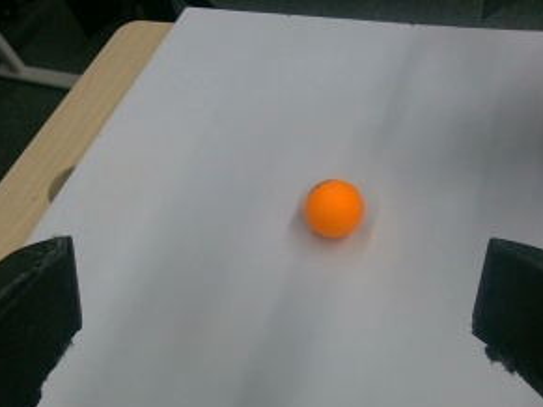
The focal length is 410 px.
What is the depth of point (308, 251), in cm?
29.4
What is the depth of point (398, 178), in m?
0.309
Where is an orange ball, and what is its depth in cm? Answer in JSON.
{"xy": [334, 200], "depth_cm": 26.6}
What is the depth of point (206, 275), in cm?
29.9
